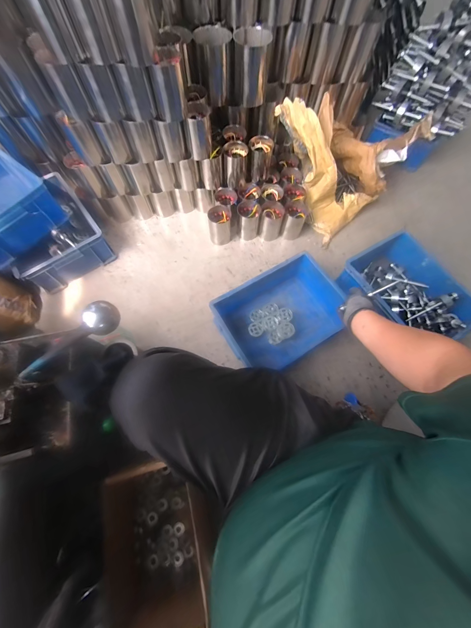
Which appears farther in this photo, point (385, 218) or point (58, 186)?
point (385, 218)

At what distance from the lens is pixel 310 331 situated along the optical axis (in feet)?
2.876

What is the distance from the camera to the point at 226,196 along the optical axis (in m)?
0.974

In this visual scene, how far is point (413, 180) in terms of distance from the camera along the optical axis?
3.706 feet

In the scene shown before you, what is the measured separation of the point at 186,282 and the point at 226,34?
0.752 metres

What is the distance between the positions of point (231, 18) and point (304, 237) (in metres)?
0.702

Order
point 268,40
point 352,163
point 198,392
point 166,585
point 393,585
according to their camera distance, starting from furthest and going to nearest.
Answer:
point 352,163 → point 268,40 → point 166,585 → point 198,392 → point 393,585

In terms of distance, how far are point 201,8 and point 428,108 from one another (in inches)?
33.28

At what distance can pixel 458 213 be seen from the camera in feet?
3.746

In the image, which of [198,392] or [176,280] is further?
[176,280]

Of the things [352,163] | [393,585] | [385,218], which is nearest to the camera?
[393,585]

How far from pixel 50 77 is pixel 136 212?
1.458ft

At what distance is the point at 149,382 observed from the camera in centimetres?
33.7

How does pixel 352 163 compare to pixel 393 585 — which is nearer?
pixel 393 585

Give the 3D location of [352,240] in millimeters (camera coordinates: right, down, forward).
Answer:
(481, -302, 1017)

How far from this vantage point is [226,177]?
36.63 inches

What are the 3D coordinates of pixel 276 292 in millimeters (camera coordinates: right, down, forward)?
(156, -82, 936)

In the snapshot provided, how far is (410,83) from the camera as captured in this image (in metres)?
0.905

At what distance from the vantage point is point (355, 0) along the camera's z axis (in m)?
0.728

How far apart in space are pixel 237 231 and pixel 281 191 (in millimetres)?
226

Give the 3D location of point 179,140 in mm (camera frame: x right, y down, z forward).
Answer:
(-178, -550, 787)

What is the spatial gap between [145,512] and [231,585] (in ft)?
1.540

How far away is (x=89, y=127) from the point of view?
73.0 centimetres
